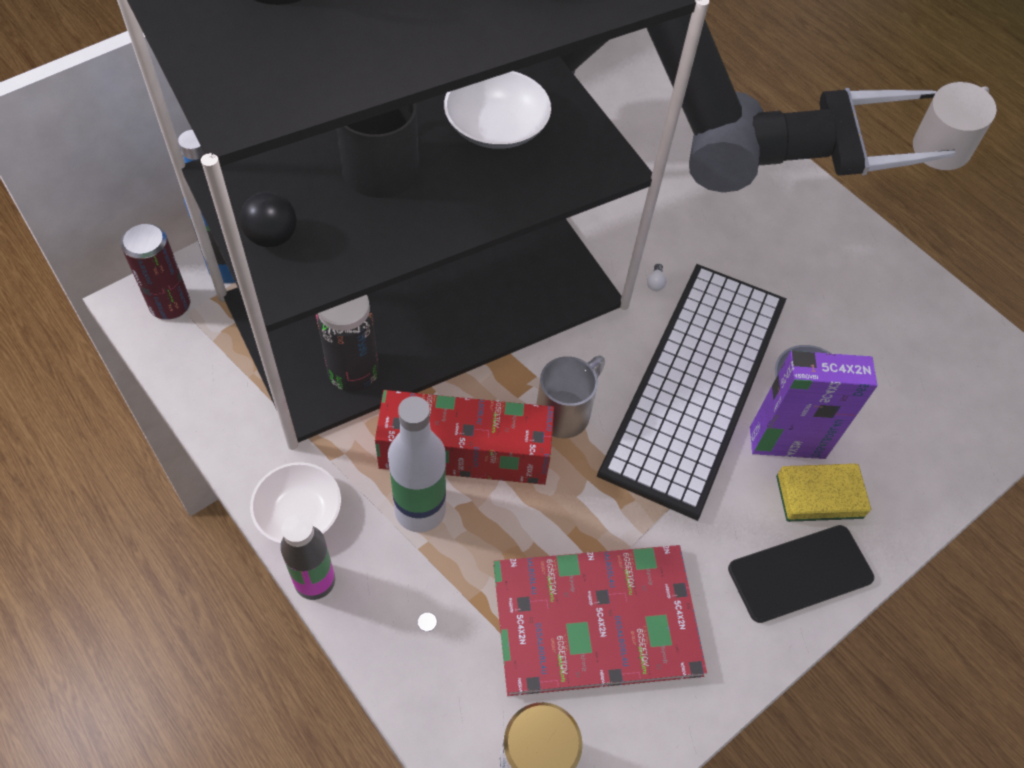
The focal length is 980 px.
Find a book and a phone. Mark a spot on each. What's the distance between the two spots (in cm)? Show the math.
Book: at (596, 620), depth ≈ 106.9 cm
Phone: at (800, 573), depth ≈ 111.9 cm
Offset across the image ≈ 24.1 cm
Depth offset = 111.9 − 106.9 = 5.0 cm
Distance = √(offset across the image² + depth offset²) = √(24.1² + 5.0²) = 24.6 cm
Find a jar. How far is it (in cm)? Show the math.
Location: (349, 344)
Edges: (323, 350), (375, 340)
Size in the image = √((375 − 323)² + (350 − 340)²) = 53 px
Actual size ≈ 6.1 cm
Distance = focal length × actual size / size in the image = 980 × 6.1 / 53 = 112.8 cm
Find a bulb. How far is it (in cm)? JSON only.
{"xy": [656, 278], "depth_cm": 131.1}
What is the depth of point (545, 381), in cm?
119.1
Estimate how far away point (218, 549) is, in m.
1.945
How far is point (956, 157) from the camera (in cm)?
126.9
